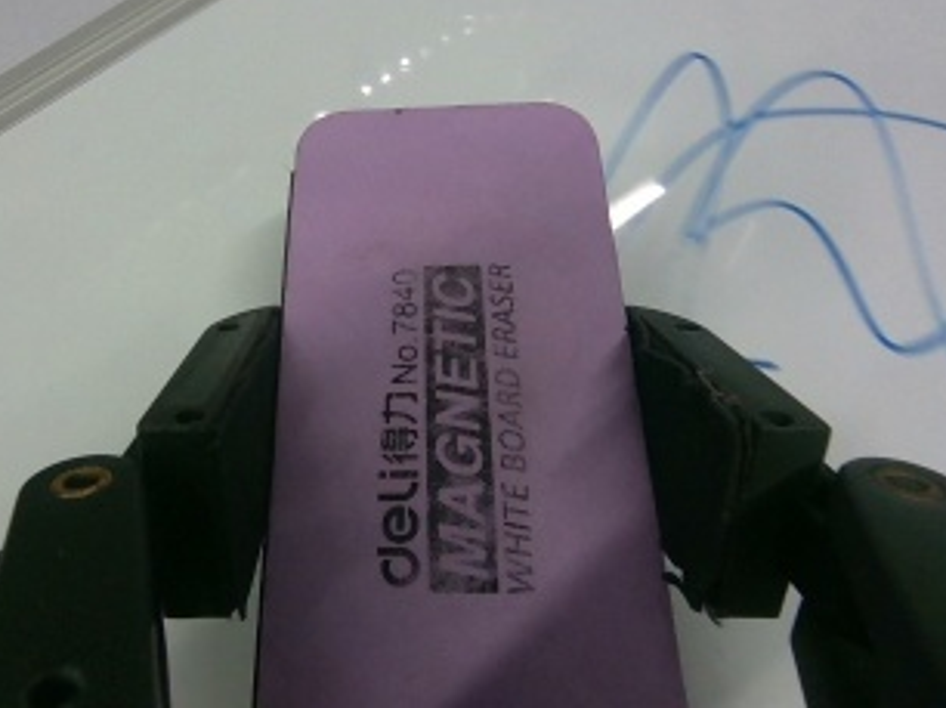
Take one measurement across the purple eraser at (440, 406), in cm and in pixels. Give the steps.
Real span ~ 4.4 cm
Edge pixels: (279, 406), (635, 406)
Span in pixels = 635 - 279 = 356 px
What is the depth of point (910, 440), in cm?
10.9
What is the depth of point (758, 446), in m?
0.063
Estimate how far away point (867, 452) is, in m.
0.109
